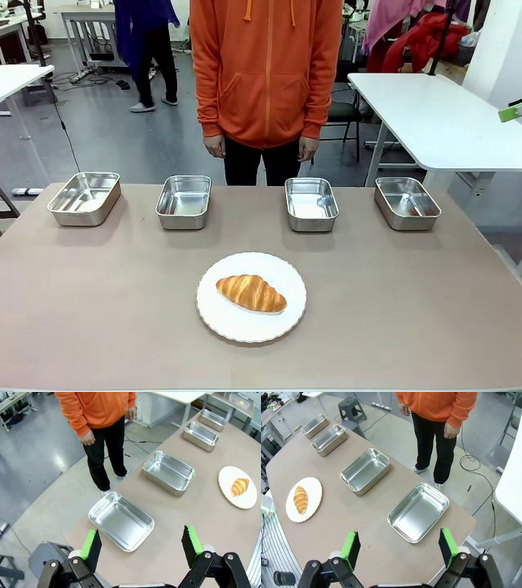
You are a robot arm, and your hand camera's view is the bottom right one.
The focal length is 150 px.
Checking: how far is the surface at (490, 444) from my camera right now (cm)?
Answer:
168.2 cm
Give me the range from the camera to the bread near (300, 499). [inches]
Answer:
21.7 in
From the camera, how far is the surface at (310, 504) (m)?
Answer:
0.567 m
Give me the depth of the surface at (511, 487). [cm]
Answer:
47.8 cm
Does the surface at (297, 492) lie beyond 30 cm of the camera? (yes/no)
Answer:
Yes
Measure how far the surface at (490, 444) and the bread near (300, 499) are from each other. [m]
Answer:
2.241 m
